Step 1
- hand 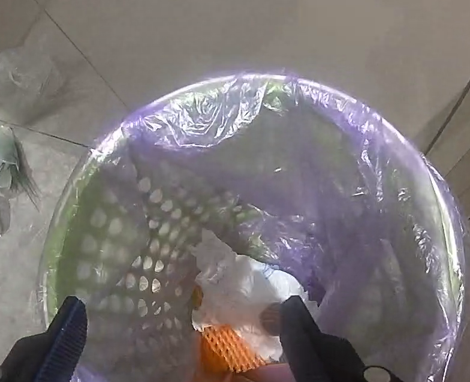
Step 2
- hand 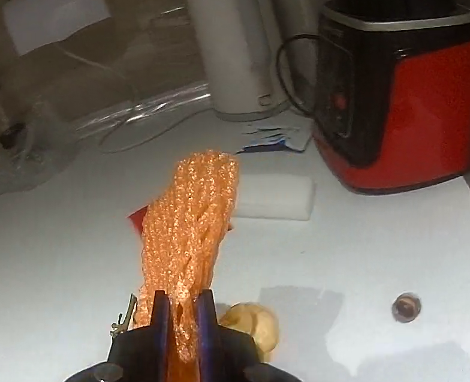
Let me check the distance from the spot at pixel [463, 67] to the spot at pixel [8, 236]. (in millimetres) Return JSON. {"answer_mm": 659}
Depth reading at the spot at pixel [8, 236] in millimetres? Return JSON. {"answer_mm": 504}
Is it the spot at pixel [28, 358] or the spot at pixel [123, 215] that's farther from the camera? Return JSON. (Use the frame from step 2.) {"answer": "spot at pixel [123, 215]"}
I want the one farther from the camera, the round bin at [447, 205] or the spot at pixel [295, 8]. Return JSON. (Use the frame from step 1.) {"answer": "spot at pixel [295, 8]"}
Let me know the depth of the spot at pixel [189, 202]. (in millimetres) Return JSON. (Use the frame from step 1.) {"answer_mm": 338}
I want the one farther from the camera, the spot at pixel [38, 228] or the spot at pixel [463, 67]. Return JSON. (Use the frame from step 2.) {"answer": "spot at pixel [38, 228]"}
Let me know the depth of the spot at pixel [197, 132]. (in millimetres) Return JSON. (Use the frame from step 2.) {"answer_mm": 619}
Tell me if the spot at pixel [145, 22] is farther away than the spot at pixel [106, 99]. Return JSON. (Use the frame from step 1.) {"answer": false}
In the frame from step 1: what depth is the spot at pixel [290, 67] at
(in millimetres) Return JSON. {"answer_mm": 327}
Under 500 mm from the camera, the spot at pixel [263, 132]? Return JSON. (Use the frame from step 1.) {"answer": true}
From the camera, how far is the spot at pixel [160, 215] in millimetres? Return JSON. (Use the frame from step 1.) {"answer_mm": 317}
